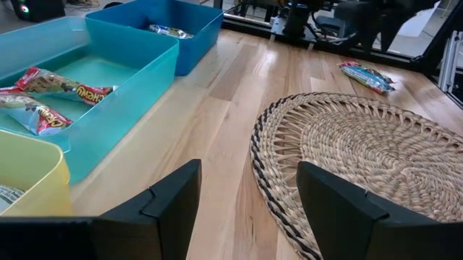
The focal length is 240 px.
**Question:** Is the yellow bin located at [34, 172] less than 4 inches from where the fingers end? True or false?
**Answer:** False

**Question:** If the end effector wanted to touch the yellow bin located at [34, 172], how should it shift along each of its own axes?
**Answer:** 6.3 inches left / 1.3 inches down / 2.2 inches forward

